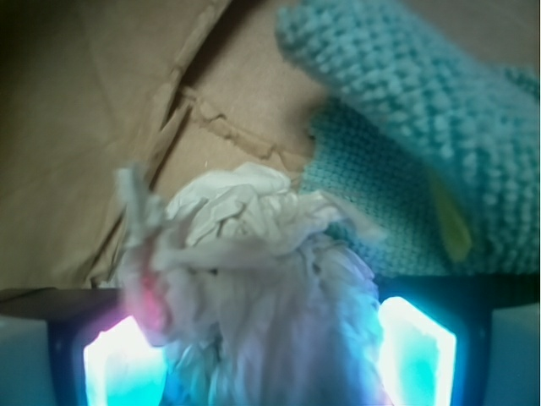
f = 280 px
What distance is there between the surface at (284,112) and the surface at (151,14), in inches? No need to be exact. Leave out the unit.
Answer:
2
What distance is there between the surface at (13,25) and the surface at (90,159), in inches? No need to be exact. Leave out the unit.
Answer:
2
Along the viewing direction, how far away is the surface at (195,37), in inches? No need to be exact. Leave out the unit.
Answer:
3
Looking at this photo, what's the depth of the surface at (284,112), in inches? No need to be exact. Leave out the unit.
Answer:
3
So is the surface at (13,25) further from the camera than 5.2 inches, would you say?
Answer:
No.
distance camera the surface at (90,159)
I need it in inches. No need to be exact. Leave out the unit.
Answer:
3
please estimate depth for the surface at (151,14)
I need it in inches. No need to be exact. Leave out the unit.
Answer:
3
